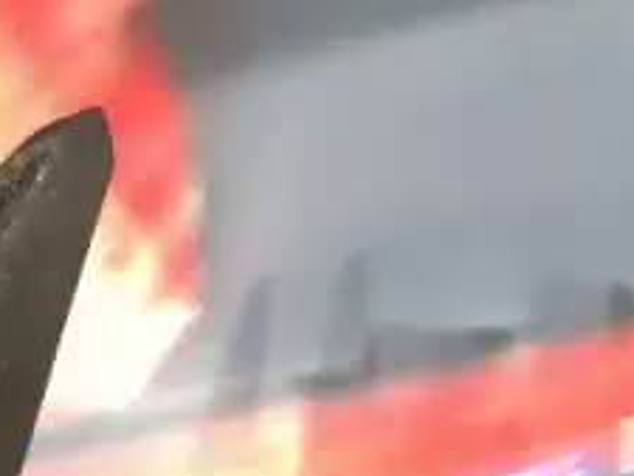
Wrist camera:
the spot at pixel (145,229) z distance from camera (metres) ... 0.25
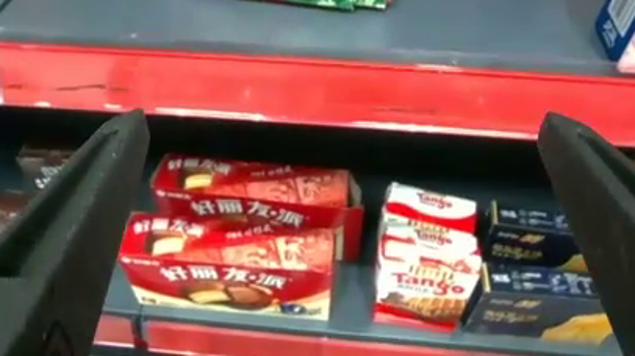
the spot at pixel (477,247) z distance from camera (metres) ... 0.62
